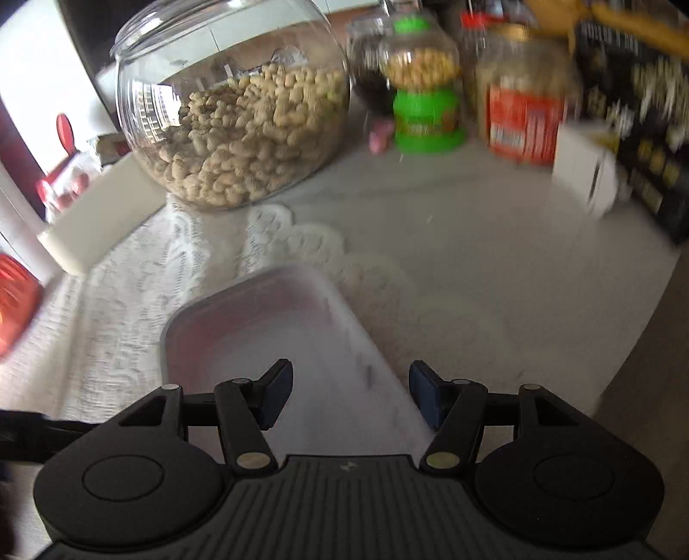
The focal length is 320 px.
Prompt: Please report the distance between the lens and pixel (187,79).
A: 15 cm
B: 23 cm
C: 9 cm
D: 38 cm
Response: B

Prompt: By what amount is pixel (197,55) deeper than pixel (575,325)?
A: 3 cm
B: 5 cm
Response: B

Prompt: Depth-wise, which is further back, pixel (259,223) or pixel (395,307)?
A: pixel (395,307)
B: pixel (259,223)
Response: B

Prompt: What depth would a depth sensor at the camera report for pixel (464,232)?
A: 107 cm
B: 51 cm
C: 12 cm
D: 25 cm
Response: D

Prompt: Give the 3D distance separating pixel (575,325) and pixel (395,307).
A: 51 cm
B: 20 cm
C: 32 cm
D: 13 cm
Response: D

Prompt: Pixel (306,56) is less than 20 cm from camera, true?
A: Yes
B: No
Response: B

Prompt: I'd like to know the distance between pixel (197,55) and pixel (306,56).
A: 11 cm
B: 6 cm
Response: A

